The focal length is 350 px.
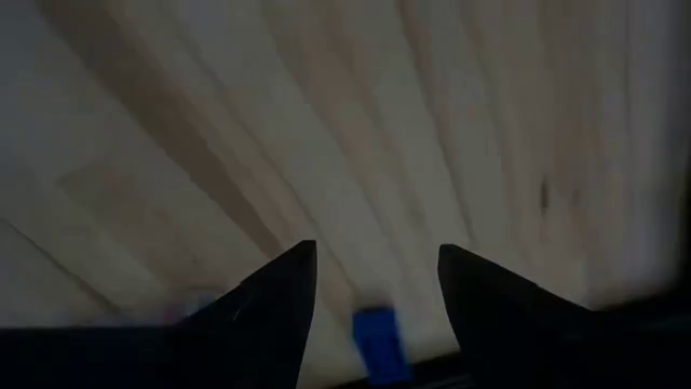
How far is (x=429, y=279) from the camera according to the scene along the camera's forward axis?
246mm

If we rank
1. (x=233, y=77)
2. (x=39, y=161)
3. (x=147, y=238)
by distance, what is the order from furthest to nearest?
(x=147, y=238) > (x=39, y=161) > (x=233, y=77)

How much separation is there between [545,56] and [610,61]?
0.109 ft

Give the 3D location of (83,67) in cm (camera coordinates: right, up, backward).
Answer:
(-12.4, 6.0, -16.2)

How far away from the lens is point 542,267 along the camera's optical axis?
244 mm

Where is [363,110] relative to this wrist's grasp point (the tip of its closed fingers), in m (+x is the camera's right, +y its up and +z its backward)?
(-0.003, 0.062, -0.070)

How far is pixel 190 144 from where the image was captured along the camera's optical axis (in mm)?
185

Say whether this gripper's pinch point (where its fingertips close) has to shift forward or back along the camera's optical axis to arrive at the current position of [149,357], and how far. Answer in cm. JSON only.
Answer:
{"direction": "back", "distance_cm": 7.5}

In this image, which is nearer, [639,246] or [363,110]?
[363,110]

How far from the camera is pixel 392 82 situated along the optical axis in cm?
17.2

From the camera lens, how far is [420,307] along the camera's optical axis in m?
0.26

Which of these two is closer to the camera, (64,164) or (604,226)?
(64,164)

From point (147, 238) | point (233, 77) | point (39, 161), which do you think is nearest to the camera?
point (233, 77)

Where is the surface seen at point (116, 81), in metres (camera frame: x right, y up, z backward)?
(-0.112, 0.055, -0.166)

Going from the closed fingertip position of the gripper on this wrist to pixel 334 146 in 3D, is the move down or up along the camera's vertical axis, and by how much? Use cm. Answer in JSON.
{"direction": "up", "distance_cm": 4.5}

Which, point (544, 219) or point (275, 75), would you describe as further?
point (544, 219)

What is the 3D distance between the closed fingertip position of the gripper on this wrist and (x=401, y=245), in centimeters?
12.3

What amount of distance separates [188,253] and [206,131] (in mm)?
89

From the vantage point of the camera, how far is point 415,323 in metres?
0.27

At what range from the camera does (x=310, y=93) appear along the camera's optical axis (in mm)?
173

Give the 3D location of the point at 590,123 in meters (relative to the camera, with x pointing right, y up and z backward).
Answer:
(0.130, 0.039, -0.187)

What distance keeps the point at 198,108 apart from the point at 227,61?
1.15 inches

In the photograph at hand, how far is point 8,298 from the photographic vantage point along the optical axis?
0.24 m

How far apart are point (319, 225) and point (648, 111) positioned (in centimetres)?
19.1

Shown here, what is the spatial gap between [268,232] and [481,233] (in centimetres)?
13.6

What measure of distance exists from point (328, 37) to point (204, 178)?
0.337ft

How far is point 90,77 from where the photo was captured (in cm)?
16.5
